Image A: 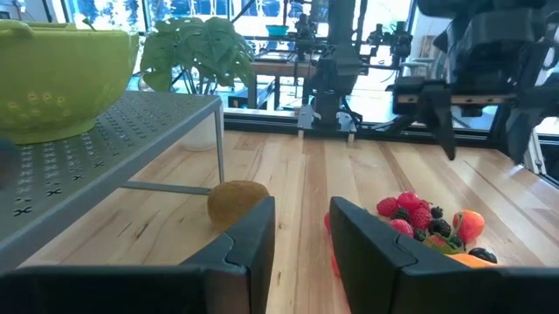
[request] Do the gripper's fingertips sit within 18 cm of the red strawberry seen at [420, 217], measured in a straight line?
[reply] no
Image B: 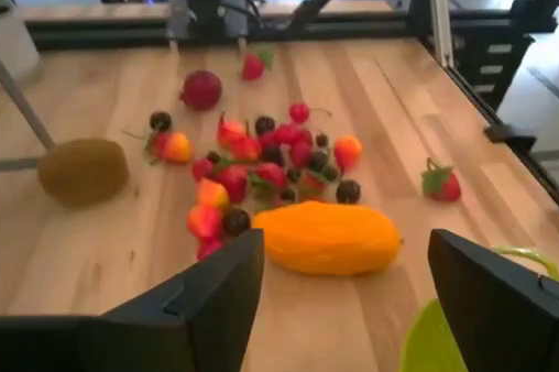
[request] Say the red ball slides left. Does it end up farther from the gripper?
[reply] yes
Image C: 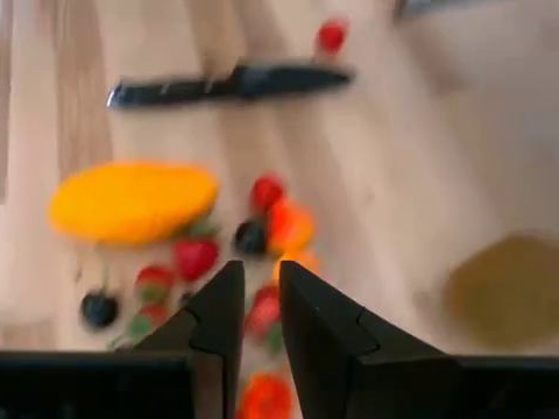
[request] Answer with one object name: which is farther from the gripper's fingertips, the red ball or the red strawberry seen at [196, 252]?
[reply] red ball
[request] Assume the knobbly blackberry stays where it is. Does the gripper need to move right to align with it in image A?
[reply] yes
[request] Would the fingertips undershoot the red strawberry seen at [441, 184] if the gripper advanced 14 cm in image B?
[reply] yes
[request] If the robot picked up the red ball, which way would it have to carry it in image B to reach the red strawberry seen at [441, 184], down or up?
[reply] down
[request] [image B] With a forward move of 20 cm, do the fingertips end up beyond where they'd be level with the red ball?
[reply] no
